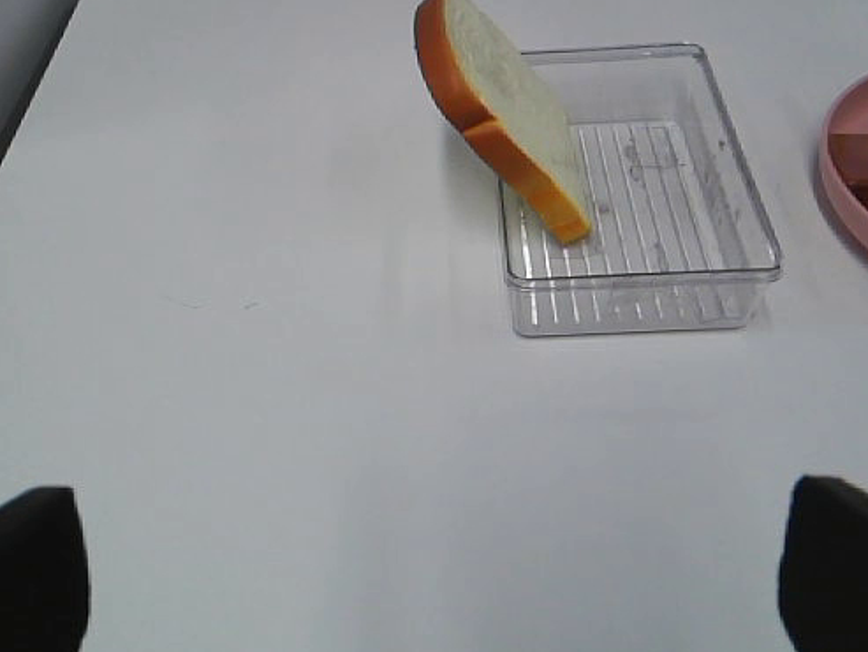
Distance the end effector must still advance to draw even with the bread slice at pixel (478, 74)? Around 13.7 in to go.
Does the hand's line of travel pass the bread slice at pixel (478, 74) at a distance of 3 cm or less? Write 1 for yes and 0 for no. 0
